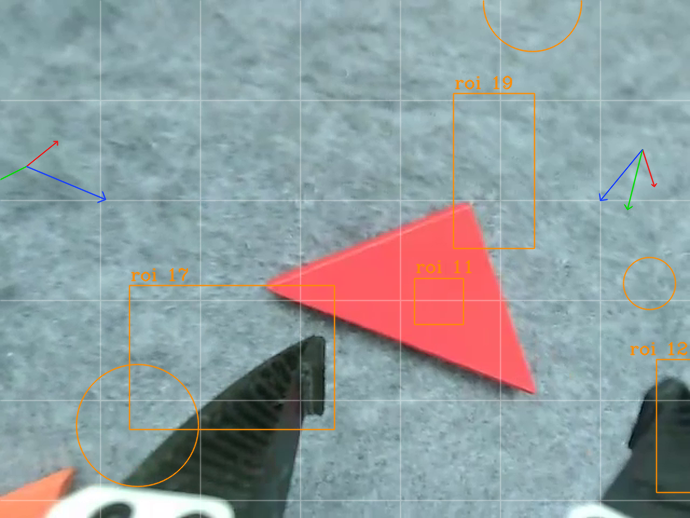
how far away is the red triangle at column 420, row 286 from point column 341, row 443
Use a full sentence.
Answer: The 3D distance between point column 341, row 443 and the red triangle at column 420, row 286 comes to 6.1 cm.
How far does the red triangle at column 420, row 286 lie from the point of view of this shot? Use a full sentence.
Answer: The z-distance from the camera to the red triangle at column 420, row 286 is 15.3 cm.
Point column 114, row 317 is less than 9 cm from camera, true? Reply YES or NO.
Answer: NO
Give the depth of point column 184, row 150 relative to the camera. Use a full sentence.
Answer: In camera coordinates, point column 184, row 150 has a depth of 14.8 cm.
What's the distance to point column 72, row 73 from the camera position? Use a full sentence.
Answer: Looking through the camera, point column 72, row 73 is about 14.2 cm away.
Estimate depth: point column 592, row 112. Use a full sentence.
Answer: The camera sees point column 592, row 112 at a depth of 15.8 cm.
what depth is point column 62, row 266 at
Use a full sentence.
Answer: The z-distance from the camera to point column 62, row 266 is 14.9 cm.
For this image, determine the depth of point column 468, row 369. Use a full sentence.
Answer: Point column 468, row 369 has a depth from the camera of 16.2 cm.
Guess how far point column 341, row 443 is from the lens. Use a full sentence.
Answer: Along the camera's viewing axis, point column 341, row 443 is 16.6 cm out.
